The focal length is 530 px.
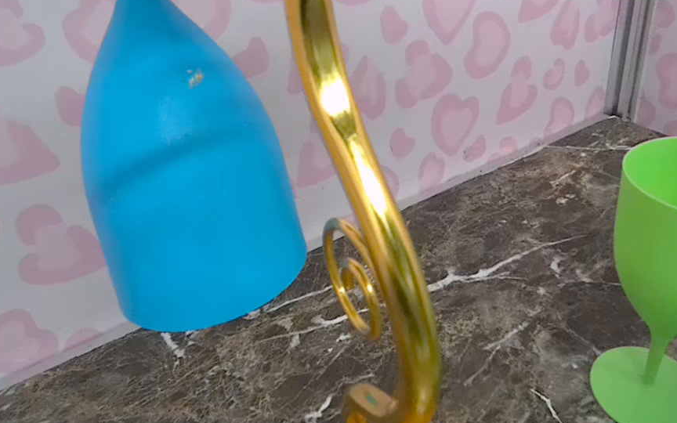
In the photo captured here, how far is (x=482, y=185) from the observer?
1.991 feet

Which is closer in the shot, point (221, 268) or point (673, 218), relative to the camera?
point (221, 268)

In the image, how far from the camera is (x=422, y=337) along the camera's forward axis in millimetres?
93

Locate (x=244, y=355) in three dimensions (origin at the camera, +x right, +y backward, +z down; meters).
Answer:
(-0.078, -0.448, 0.113)

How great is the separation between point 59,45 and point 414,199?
376 mm

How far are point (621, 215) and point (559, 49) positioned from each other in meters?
0.44

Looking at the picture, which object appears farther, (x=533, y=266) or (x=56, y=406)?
(x=533, y=266)

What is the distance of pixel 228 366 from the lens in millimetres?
440

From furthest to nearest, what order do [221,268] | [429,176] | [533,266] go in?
[429,176]
[533,266]
[221,268]

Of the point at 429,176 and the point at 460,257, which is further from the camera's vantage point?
the point at 429,176

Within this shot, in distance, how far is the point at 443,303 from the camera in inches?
18.17

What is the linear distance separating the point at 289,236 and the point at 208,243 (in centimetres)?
3.1

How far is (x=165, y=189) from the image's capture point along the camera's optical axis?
17.0 centimetres

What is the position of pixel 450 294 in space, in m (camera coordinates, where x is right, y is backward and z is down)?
(0.102, -0.470, 0.070)

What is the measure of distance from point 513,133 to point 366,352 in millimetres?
390

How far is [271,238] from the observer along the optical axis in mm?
190

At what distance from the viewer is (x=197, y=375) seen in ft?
1.43

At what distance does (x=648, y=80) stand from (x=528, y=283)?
44.0 centimetres

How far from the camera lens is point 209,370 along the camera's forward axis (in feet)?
1.44

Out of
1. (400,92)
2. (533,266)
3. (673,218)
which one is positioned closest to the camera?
(673,218)

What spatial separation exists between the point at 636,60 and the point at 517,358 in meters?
0.51

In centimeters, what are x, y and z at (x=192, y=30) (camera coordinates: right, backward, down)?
(-4.7, -17.6, -5.5)

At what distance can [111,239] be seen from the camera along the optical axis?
180mm
